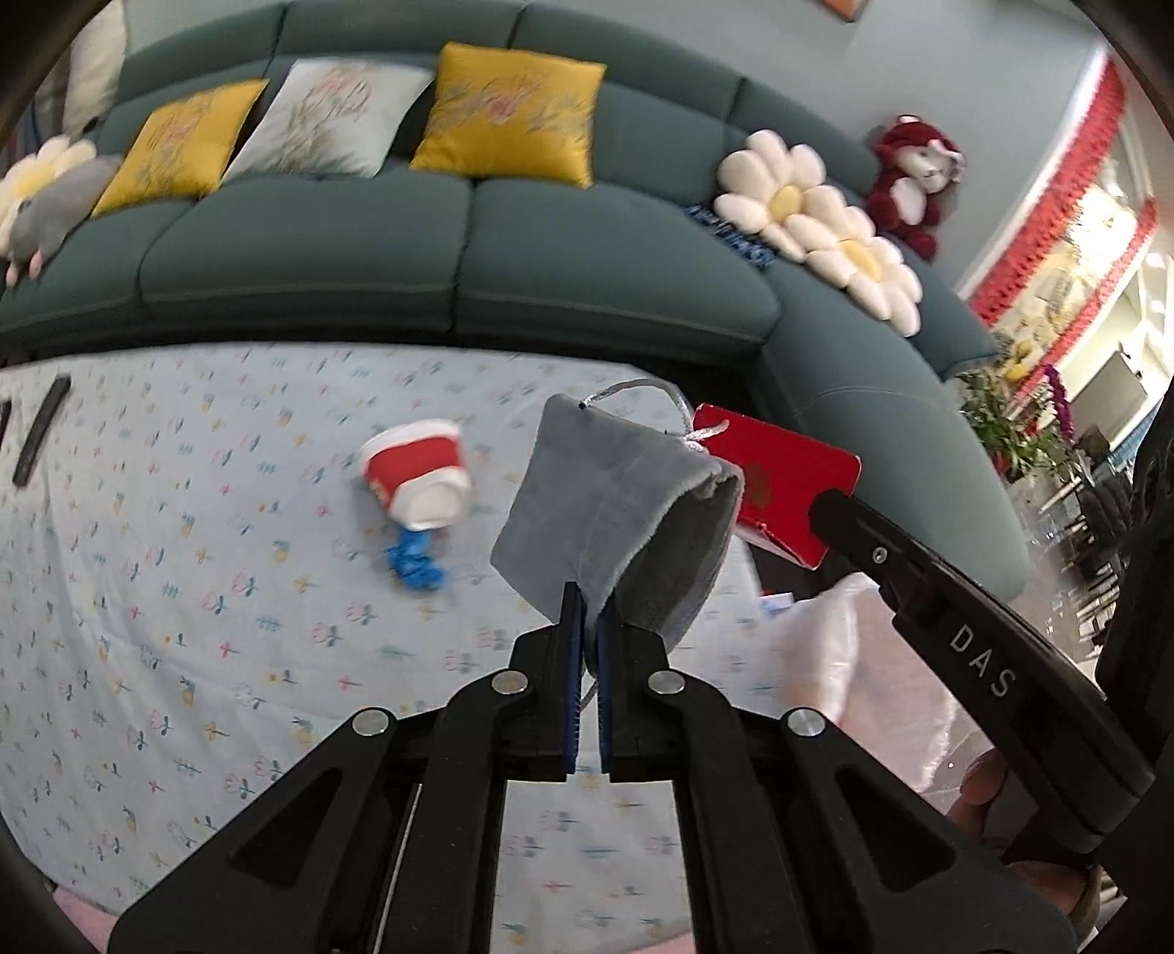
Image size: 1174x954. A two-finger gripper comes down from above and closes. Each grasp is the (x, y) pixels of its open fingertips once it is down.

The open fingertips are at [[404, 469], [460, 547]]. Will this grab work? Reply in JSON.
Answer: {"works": false, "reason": "slips"}

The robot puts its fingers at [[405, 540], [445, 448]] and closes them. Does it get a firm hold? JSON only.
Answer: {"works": false, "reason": "slips"}

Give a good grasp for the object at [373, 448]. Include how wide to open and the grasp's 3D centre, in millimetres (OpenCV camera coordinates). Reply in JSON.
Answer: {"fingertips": [[372, 513], [478, 483]], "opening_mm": 87, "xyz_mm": [-124, 16, 329]}

